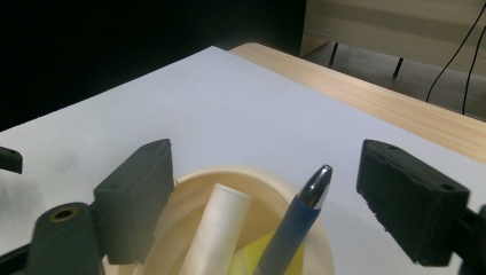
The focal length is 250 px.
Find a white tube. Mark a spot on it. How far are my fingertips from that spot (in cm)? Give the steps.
Where the fingertips would meet: pixel (262, 151), depth: about 11.2 cm
White tube: pixel (219, 229), depth: about 13.3 cm
Ahead = object depth - fingertip depth = 13.3 - 11.2 = 2.1 cm
Right of the fingertips: about -2.1 cm
Down from the fingertips: about 4.3 cm
Total distance = sqrt(ahead^2 + right^2 + down^2) = sqrt(2.1^2 + (-2.1)^2 + 4.3^2) = 5.2 cm
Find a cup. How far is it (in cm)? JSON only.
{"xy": [287, 189], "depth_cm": 12.4}
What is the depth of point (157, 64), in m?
0.785
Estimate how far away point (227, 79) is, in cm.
40.8
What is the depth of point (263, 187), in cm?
12.9
